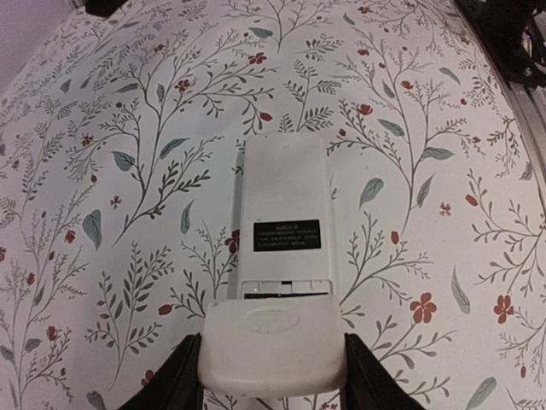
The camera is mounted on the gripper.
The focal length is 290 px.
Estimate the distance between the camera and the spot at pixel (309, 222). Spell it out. one hundred sixty-one millimetres
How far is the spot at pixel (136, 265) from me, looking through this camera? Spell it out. one hundred seventy-eight millimetres
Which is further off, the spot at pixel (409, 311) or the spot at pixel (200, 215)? the spot at pixel (200, 215)
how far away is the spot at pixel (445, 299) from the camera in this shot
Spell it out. one hundred fifty millimetres
